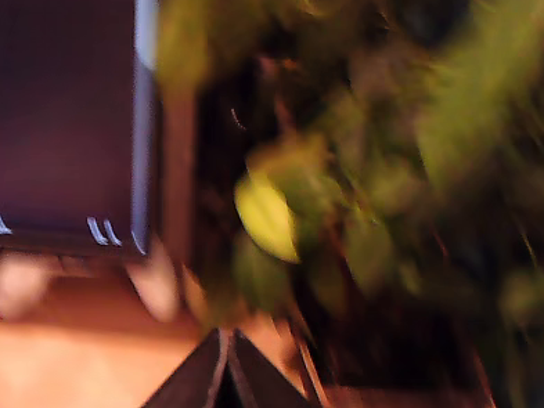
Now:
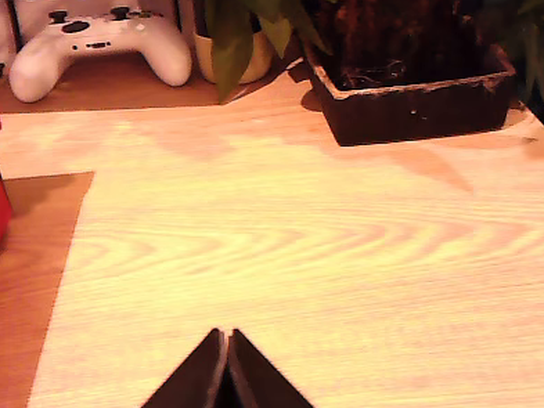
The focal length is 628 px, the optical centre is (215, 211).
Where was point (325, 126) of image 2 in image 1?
hidden
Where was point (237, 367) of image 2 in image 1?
on the gripper
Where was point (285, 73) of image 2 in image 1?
[269, 320]
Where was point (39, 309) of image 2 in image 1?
out of view
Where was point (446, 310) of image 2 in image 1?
out of view
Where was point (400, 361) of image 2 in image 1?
out of view
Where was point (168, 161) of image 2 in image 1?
out of view
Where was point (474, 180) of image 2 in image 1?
out of view
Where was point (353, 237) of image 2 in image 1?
out of view
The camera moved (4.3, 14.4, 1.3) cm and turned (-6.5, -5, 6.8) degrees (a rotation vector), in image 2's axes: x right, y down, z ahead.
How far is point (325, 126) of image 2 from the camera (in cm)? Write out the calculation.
Same point in image 1: hidden, so can't triangulate
Estimated depth ≈ 46.6 cm
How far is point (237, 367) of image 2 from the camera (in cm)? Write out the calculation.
Same point in image 1: it moves with the camera, so can't triangulate
Estimated depth ≈ 11.0 cm
